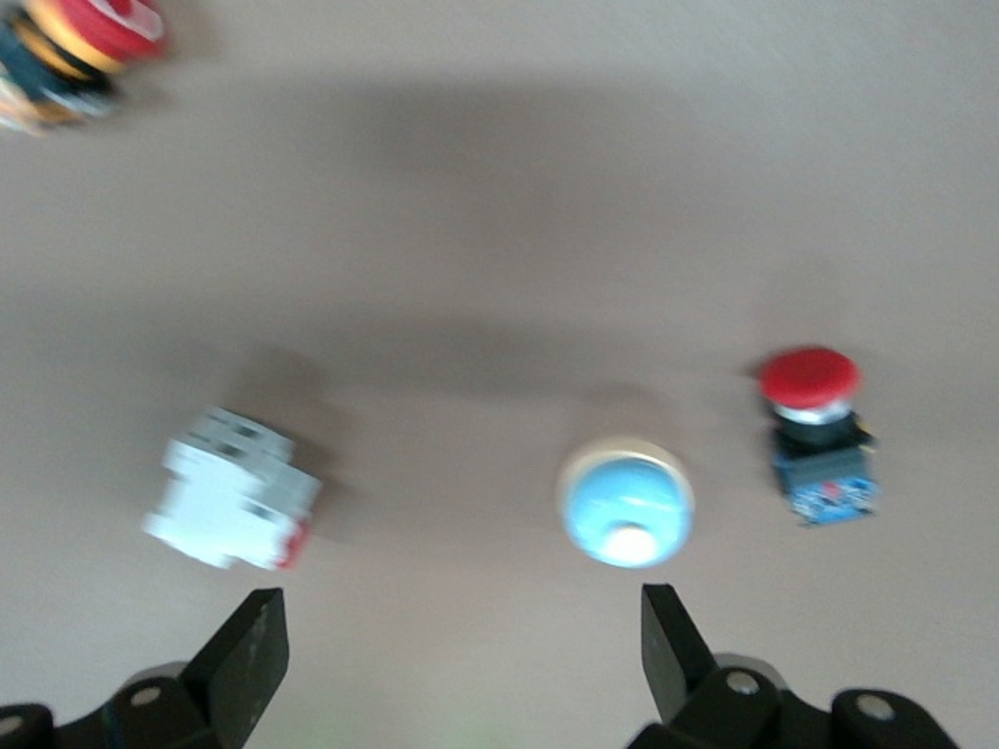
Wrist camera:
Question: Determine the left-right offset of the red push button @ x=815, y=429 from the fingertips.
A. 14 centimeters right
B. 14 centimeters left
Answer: A

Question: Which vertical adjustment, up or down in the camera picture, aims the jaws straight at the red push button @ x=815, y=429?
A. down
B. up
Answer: B

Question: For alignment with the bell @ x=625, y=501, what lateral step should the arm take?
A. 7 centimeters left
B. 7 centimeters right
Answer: B

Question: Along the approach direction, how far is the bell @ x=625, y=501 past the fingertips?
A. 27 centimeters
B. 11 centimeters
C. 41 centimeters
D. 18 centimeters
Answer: B

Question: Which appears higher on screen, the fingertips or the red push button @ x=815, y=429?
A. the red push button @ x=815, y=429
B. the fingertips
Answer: A

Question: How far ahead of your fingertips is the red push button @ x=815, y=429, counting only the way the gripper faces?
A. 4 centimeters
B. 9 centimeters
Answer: B

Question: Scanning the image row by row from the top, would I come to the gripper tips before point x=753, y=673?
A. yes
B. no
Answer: A

